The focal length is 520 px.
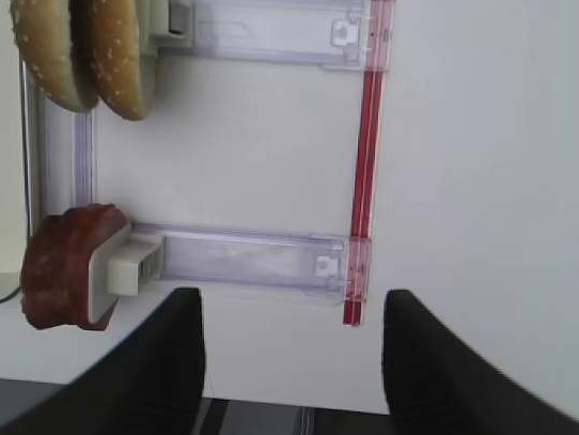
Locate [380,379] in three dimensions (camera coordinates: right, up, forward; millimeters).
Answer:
(56, -99, 326)

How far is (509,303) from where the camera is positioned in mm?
310

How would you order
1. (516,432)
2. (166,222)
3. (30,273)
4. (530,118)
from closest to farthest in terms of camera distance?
(516,432) < (30,273) < (530,118) < (166,222)

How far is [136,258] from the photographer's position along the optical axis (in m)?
0.276

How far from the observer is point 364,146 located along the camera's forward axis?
0.293 meters

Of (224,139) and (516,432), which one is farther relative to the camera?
(224,139)

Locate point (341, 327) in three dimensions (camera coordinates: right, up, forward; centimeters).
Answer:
(3.1, -6.6, 32.0)

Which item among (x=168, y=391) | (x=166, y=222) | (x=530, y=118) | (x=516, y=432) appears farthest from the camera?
(x=166, y=222)

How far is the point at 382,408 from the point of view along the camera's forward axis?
33.1cm

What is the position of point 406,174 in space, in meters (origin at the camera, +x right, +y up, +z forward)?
(0.067, 0.024, 0.295)

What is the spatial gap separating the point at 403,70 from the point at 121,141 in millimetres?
165

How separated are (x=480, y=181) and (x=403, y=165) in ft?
0.144

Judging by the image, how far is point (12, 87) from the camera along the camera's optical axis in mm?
296

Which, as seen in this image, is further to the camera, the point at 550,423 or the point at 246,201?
the point at 246,201

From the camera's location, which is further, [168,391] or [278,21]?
[278,21]

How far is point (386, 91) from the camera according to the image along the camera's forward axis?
28.5cm

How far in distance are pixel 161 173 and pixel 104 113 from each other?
47 mm

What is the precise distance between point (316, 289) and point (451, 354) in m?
0.228

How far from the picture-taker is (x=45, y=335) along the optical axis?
333mm

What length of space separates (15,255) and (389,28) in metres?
0.257

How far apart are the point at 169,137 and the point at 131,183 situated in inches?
1.41

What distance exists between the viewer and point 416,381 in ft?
0.309

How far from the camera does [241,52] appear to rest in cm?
28.5
